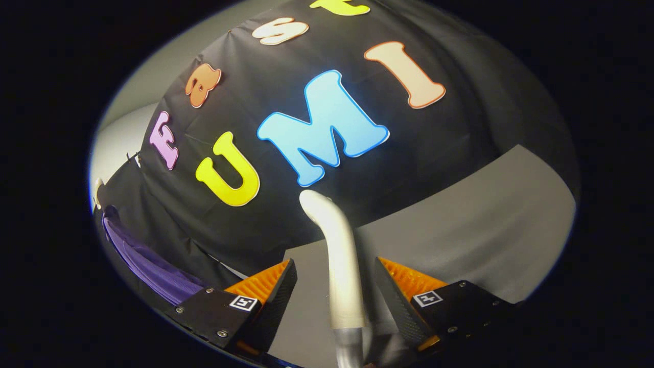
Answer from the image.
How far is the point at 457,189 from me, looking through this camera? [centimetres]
Approx. 21 centimetres
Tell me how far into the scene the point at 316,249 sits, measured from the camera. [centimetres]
Approx. 30 centimetres
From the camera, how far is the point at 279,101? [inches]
Approx. 17 inches
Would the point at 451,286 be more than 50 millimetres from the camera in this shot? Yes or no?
Yes
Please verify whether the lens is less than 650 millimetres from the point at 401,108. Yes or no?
Yes
